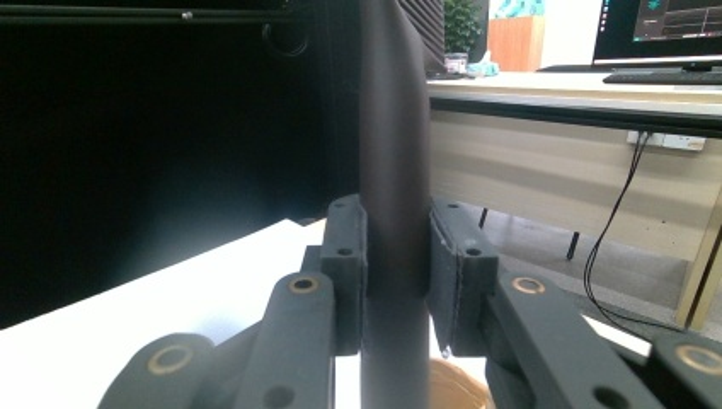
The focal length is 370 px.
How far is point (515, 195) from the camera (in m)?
1.444
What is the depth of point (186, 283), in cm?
42.4
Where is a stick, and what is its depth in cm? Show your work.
Pixel: (392, 171)
Endpoints: (363, 204), (429, 204)
Size in the image = 429 - 363 = 66 px
Real size ≈ 1.7 cm
Distance = focal length · real size / size in the image = 370 · 1.7 / 66 = 9.5 cm
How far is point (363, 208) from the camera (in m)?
0.097
